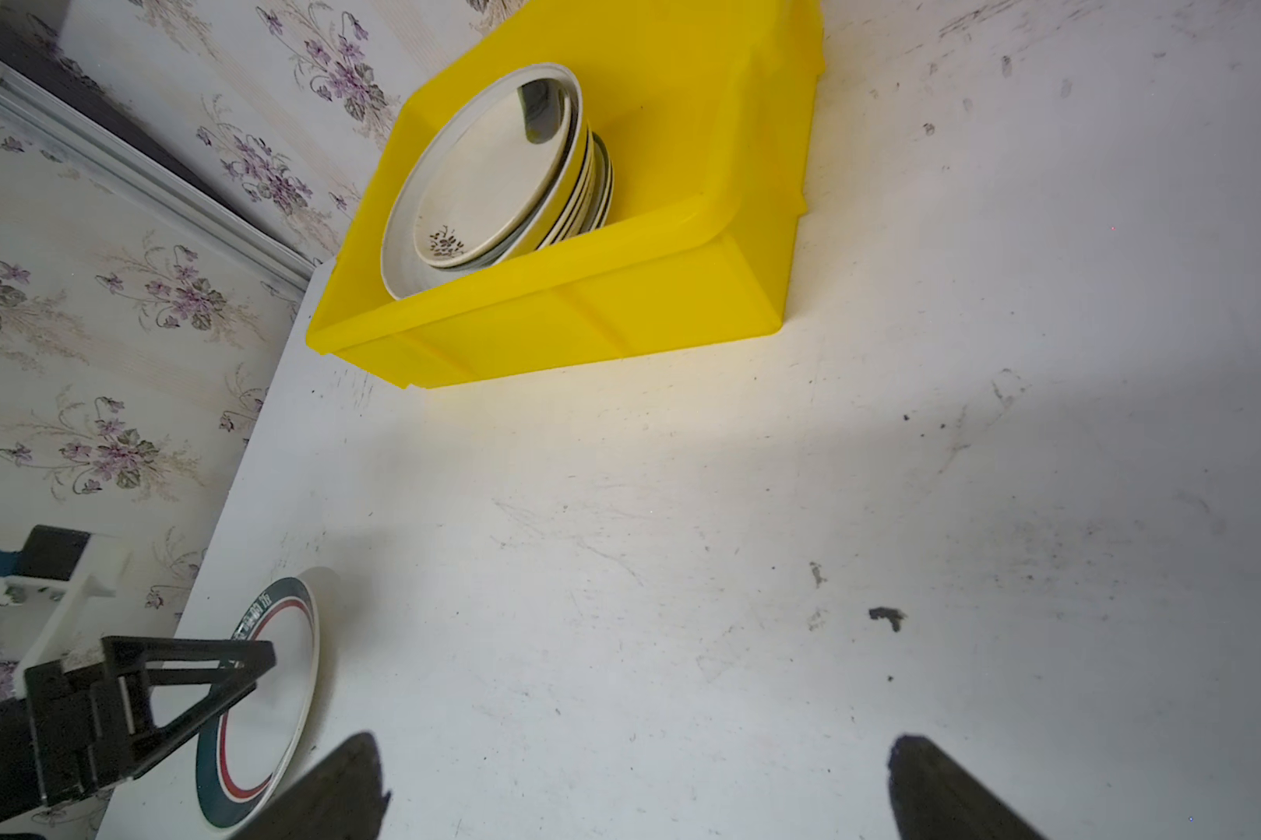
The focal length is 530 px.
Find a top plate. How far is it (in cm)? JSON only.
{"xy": [498, 166], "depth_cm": 39.1}
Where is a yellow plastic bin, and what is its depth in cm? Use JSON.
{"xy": [695, 72], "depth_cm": 37.5}
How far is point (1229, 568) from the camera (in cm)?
15.4
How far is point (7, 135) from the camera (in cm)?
59.4
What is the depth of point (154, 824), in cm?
48.0
